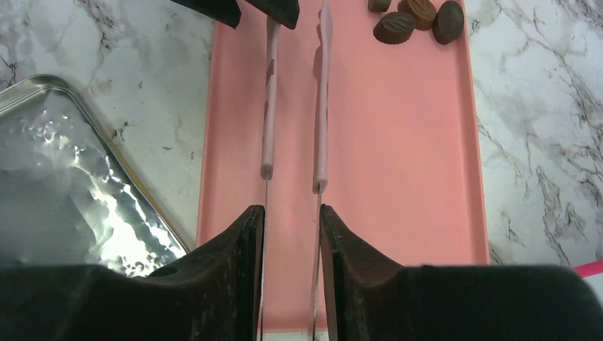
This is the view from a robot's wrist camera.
farther-by point (569, 260) vs point (112, 241) (inches) ... 2.1
depth to point (161, 84) (inches) ... 9.5
distance between point (569, 260) and point (36, 77) (inches) ... 17.6
viewer distance to point (36, 77) (inches) ... 8.6
camera-to-point (434, 192) distance (inches) ... 10.0
camera depth of point (278, 148) (inches) ... 9.5
lens-to-point (289, 40) distance (inches) ... 10.3
3D distance between point (278, 148) and point (161, 84) (inches) ... 4.1
